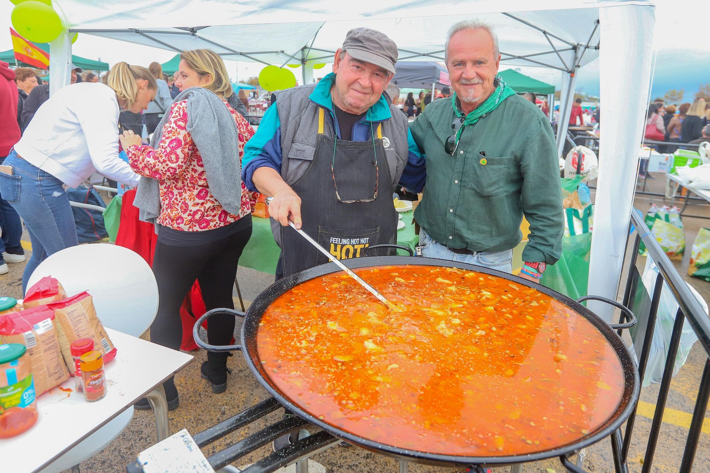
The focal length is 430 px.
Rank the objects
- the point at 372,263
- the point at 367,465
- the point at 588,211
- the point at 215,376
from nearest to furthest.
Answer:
the point at 372,263 < the point at 367,465 < the point at 215,376 < the point at 588,211

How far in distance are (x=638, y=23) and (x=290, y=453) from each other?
2715 millimetres

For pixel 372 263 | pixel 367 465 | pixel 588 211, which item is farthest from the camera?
pixel 588 211

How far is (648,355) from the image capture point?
2.05 m

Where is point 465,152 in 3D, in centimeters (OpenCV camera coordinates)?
(55, -42, 215)

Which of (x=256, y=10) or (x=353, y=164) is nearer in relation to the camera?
(x=353, y=164)

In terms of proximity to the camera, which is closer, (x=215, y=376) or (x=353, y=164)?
(x=353, y=164)

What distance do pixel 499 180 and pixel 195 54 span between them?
74.0 inches

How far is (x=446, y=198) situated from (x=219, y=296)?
161cm

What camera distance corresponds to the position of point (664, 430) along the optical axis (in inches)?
106

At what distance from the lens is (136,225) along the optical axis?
3250 millimetres

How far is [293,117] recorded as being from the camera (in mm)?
2227

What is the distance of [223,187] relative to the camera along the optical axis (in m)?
2.40

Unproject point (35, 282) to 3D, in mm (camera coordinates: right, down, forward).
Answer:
(-1397, 203, 1884)

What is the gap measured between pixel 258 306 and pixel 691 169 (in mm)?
6284

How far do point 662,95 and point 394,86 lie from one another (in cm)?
1084

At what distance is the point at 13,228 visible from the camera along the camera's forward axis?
194 inches

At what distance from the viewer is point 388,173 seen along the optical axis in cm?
232

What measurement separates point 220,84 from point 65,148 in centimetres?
125

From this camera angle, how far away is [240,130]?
8.87 ft

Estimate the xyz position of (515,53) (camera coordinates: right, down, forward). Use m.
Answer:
(3.05, -3.47, 8.16)

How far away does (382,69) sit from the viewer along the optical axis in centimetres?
215

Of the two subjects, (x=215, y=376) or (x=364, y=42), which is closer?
(x=364, y=42)
